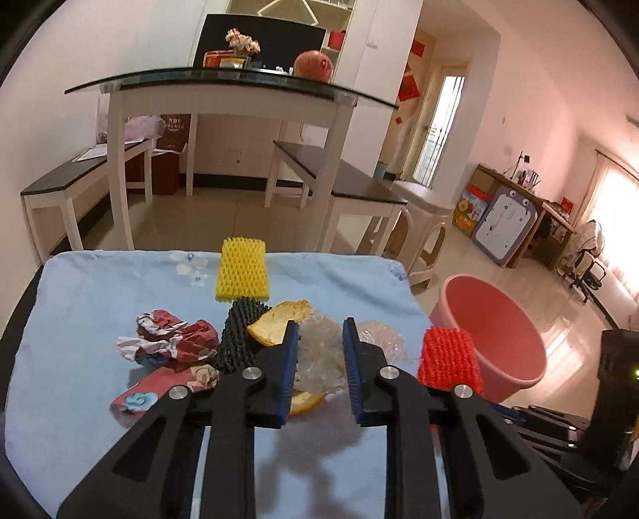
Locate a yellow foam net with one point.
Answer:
(242, 269)

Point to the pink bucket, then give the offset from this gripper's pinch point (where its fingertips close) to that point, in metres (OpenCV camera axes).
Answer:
(491, 331), offset (0.324, 0.095, 0.238)

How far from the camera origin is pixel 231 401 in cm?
6.1

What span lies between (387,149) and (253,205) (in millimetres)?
2322

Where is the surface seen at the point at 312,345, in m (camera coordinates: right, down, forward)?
(-0.004, 0.041, 0.119)

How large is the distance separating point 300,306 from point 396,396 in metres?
0.179

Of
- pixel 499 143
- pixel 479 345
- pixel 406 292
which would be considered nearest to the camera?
pixel 406 292

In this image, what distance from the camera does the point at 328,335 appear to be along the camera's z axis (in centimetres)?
12.0

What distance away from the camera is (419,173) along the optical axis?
3.035m

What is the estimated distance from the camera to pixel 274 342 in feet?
0.640

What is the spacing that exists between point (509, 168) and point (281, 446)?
135.29 inches

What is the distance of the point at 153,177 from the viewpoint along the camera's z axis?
1.315 meters

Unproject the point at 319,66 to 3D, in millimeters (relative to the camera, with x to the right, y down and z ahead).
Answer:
(-2, -392, 376)

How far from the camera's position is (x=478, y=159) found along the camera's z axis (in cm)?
207.6

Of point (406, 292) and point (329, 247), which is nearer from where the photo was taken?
point (406, 292)

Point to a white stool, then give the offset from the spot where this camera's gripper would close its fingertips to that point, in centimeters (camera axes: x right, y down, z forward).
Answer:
(423,227), offset (43.3, -18.2, 82.7)

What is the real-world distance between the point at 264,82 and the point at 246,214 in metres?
1.085

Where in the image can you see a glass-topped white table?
[224, 96]

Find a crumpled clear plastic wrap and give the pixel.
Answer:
[320,355]

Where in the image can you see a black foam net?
[238,335]

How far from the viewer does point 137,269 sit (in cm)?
24.0

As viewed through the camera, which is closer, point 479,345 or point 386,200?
point 479,345

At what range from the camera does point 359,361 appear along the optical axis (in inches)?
3.41
